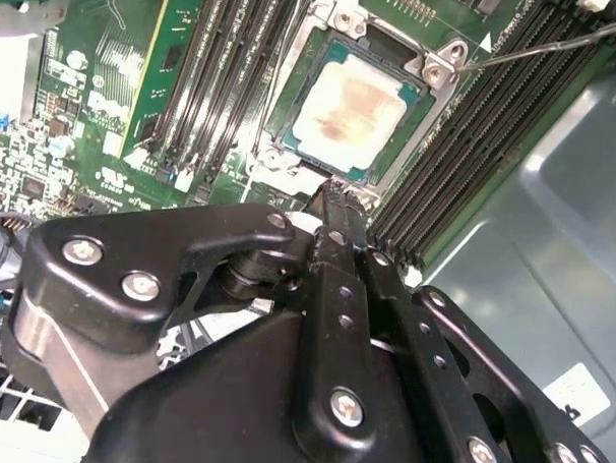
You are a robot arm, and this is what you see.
Operator: how far away is the cpu located at x=346, y=107 from the camera in this shot
Use millimetres.
Robot: 184 millimeters
Operator: how far away is the surface at x=602, y=274 from the camera in this shot
Use millimetres.
Robot: 147 millimeters
Operator: how far away is the surface at x=263, y=151 from the camera in this shot
Use millimetres.
Robot: 197 millimeters
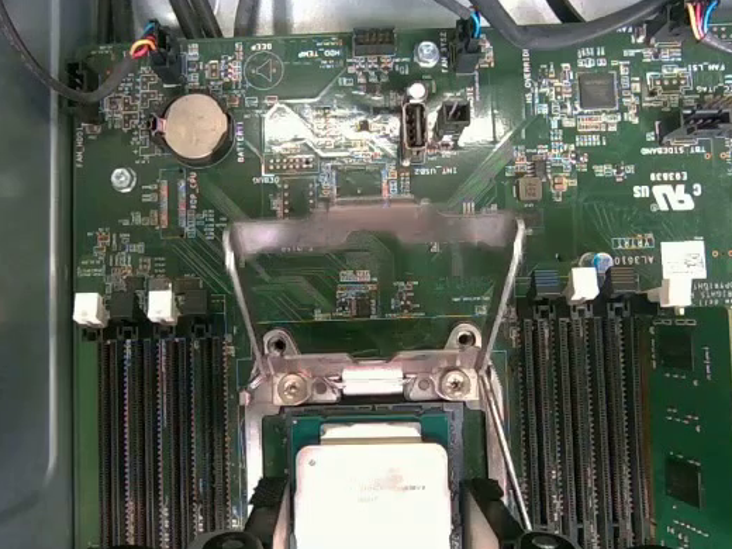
Operator: how far away is the surface at x=628, y=255 from the camera in this shot
Use millimetres.
Robot: 170 millimeters
Operator: how far away is the cpu cover located at x=375, y=227 from the camera in this shot
Use millimetres.
Robot: 169 millimeters
Operator: how far away is the surface at x=641, y=127 from the camera in this shot
Use millimetres.
Robot: 173 millimeters
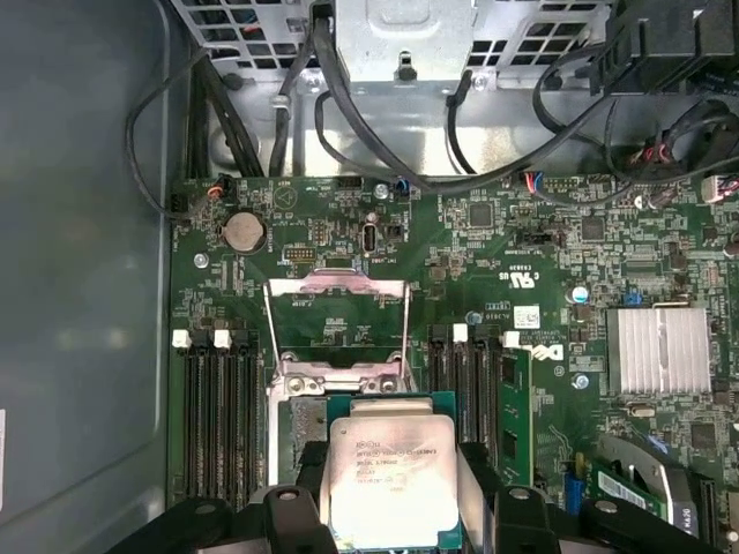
Operator: how far away is the cpu located at x=393, y=468 from the camera in this shot
Use millimetres.
Robot: 155 millimeters
Operator: how far away is the small white sticker located at x=528, y=314 from the camera in this shot
Use millimetres.
Robot: 234 millimeters
Operator: how far away is the green motherboard located at x=323, y=212 from the camera in this shot
Use millimetres.
Robot: 241 millimeters
